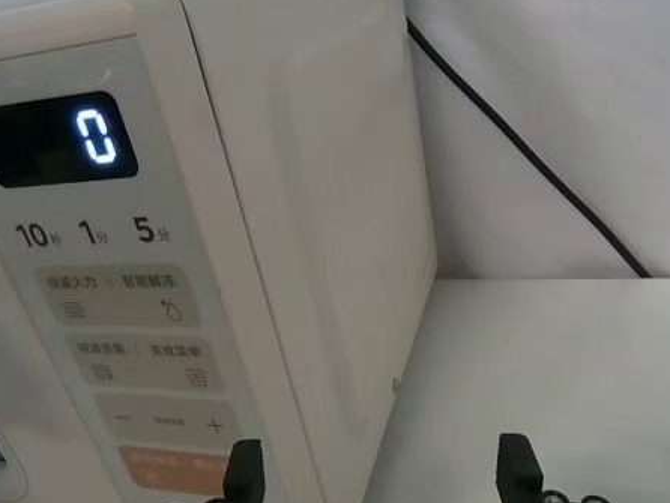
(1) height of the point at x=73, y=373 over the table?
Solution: around 136mm
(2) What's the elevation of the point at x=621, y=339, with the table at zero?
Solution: around 0mm
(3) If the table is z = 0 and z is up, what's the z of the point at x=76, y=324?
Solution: around 158mm
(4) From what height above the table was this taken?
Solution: around 249mm
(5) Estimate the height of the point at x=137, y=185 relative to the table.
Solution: around 205mm
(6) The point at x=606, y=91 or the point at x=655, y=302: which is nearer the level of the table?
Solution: the point at x=655, y=302
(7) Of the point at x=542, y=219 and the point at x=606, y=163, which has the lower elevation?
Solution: the point at x=542, y=219
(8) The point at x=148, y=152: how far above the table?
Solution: around 214mm
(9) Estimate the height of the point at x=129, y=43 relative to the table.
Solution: around 242mm
